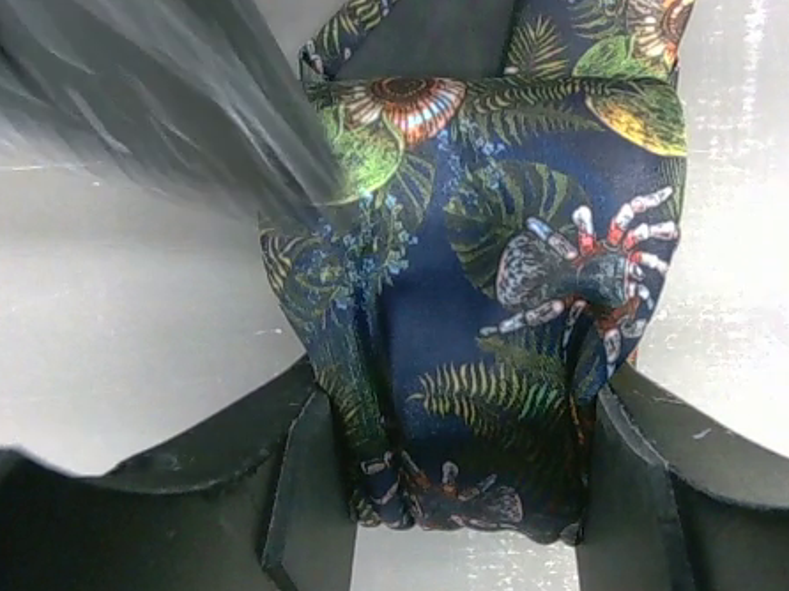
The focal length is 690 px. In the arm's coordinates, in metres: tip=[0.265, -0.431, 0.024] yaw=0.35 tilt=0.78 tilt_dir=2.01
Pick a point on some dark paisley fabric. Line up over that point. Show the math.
Dark paisley fabric: at (489, 287)
Where the gripper would land: (464, 334)
Error right in the image ~ 0.008 m
Error up in the image ~ 0.016 m
Image right, in the arm's axes = (cos(yaw), sin(yaw)) = (cos(0.35), sin(0.35)) = (0.939, 0.343)
Image up, in the arm's axes = (-sin(yaw), cos(yaw)) = (-0.343, 0.939)
Move = error right * image right + error up * image up = 0.008 * (0.939, 0.343) + 0.016 * (-0.343, 0.939) = (0.002, 0.018) m
New position = tip + move = (0.265, -0.431) + (0.002, 0.018) = (0.267, -0.413) m
Distance to move = sqrt(0.002**2 + 0.018**2) = 0.018 m
Lined up before moving (within 0.02 m)? 0.018 < 0.02, so yes
